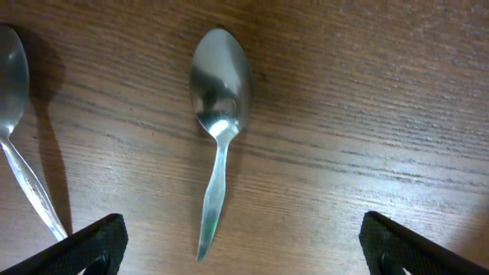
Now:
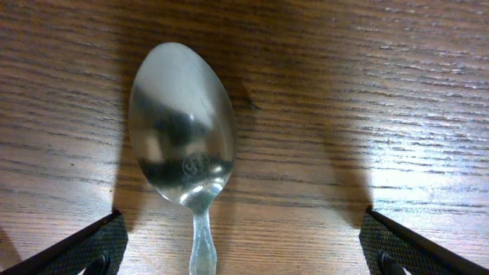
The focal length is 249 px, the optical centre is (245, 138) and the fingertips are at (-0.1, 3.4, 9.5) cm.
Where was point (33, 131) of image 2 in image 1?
[110, 81]
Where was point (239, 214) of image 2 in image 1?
[244, 165]
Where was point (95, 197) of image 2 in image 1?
[140, 138]
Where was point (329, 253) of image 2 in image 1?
[308, 208]
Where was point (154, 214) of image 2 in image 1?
[181, 157]
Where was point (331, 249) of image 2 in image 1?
[310, 204]
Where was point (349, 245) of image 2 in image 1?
[324, 202]
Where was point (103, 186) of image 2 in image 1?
[148, 129]
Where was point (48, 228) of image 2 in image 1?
[97, 162]
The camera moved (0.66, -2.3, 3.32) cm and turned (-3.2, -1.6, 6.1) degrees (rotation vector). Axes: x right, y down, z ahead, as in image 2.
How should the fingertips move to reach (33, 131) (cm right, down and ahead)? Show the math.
Match in image 1: (110, 81)
Lens distortion: small
Without the rotation = (110, 81) rotated by (3.2, 1.6, -6.1) degrees = (111, 82)
Parallax in x = 111 − 33 = 78 px
Pixels from centre = 111 − 245 = -134 px
Depth = (focal length × move right − pixels from centre × move ahead) ÷ parallax = (249 × 0.66 − (-134) × 3.32) ÷ 78 = (164.34 − (-444.88)) ÷ 78 = 609.22 ÷ 78 = 7.8 cm
Right of the camera ≈ -6.8 cm
Down from the camera ≈ -0.2 cm
From the fingertips = (right, down, depth) − fingertips = (-6.8, -0.2, 7.8) − (-0.1, 3.4, 9.5) = (-6.7, -3.6, -1.7) cm
Between the fingers? no
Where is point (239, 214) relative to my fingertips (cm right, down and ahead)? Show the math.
Match in image 1: (244, 165)
Lens distortion: small
Without the rotation = (244, 165) rotated by (3.2, 1.6, -6.1) degrees = (253, 151)
Parallax in y = 151 − 214 = -63 px
Pixels from centre = 151 − 138 = 13 px
Depth = (focal length × move down − pixels from centre × move ahead) ÷ parallax = (249 × (-2.3) − 13 × 3.32) ÷ (-63) = (-572.7 − 43.16) ÷ (-63) = -615.86 ÷ (-63) = 9.8 cm
Right of the camera = (x − centre x) × depth ÷ focal length = (239 − 245) × 9.8 ÷ 249 = -0.2 cm
Down from the camera = (y − centre y) × depth ÷ focal length = (214 − 138) × 9.8 ÷ 249 = 3.0 cm
From the fingertips = (right, down, depth) − fingertips = (-0.2, 3.0, 9.8) − (-0.1, 3.4, 9.5) = (-0.1, -0.4, 0.3) cm
Between the fingers? yes
